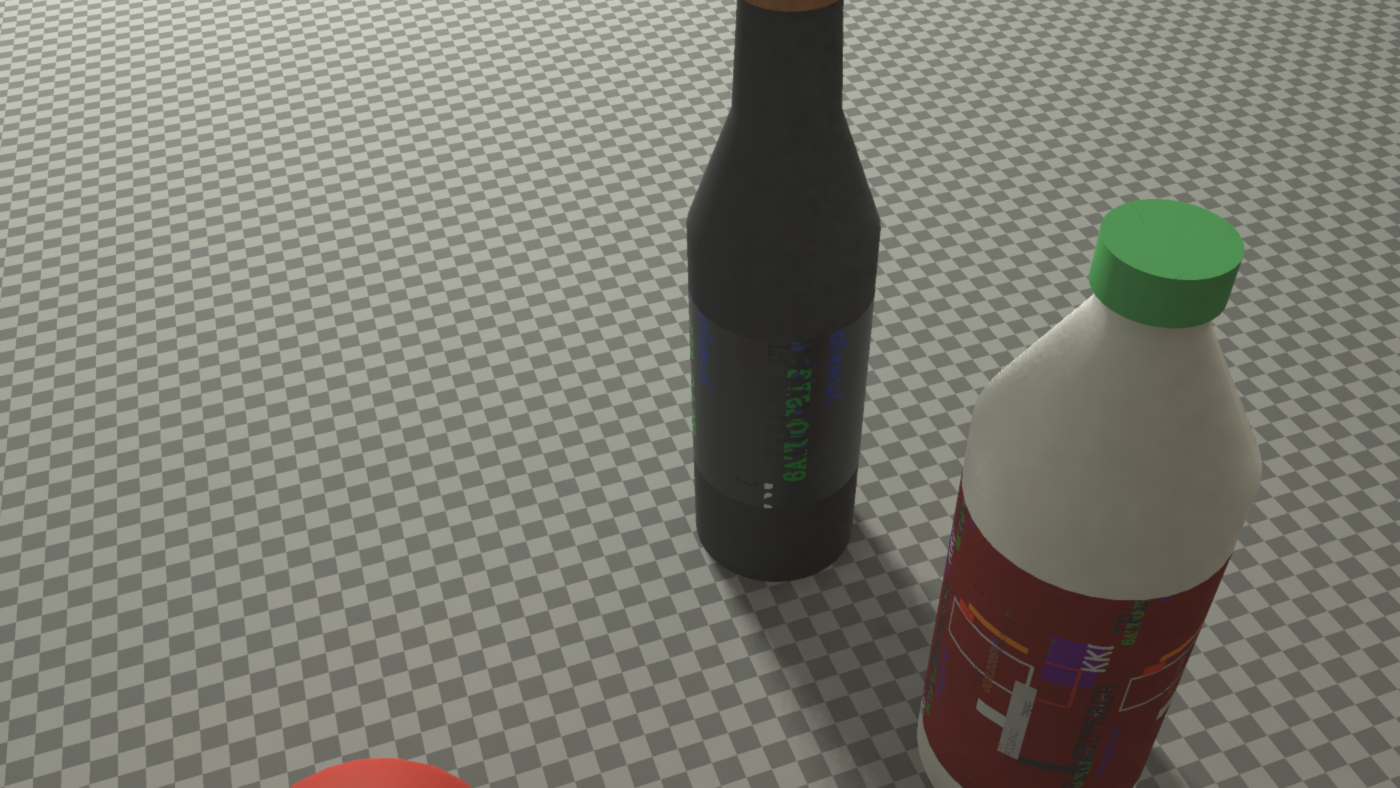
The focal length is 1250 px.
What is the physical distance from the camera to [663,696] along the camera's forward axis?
0.42m

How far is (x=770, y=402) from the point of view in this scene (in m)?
0.40

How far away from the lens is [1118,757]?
35.0 cm

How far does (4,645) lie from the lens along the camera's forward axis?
17.44 inches

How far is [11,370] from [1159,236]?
1.619ft

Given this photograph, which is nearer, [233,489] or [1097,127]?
[233,489]

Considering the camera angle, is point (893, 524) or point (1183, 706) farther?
point (893, 524)

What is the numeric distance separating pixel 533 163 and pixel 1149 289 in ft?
1.50

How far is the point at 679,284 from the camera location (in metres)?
0.59

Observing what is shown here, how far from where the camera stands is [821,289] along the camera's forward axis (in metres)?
0.37

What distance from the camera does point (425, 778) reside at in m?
0.33

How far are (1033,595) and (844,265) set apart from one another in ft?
0.37

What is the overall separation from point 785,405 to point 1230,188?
36.2 centimetres

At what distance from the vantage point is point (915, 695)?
42.1 centimetres

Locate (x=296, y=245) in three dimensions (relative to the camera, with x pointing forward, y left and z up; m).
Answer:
(0.619, 0.200, 0.074)

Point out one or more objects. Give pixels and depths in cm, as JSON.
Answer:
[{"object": "bottle", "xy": [1093, 519], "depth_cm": 28.7}]

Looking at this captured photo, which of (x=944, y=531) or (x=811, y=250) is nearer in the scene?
(x=811, y=250)

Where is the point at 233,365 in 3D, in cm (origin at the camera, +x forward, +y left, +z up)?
(55.3, 20.6, 1.3)
